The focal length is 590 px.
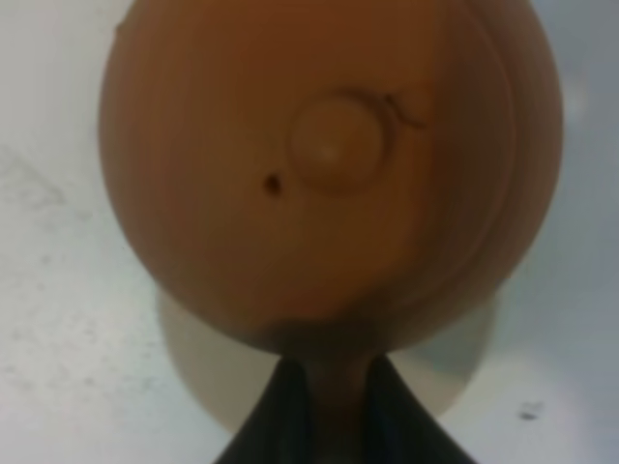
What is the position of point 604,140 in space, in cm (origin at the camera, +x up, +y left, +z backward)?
(3.0, -9.5, -19.3)

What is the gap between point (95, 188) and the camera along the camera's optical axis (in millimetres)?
189

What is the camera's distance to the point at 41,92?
0.186 metres

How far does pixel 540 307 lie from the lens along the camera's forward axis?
0.198 m

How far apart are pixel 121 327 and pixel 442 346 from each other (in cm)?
10.7

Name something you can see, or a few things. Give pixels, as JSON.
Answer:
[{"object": "teapot", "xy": [329, 164]}]

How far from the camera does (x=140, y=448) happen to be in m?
0.199

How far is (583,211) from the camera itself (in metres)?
0.195

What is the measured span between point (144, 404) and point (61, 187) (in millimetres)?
76

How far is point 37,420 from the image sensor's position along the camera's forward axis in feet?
0.646

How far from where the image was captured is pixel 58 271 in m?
0.192

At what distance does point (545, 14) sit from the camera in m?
0.188

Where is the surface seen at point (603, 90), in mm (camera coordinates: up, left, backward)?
(46, -94, -191)
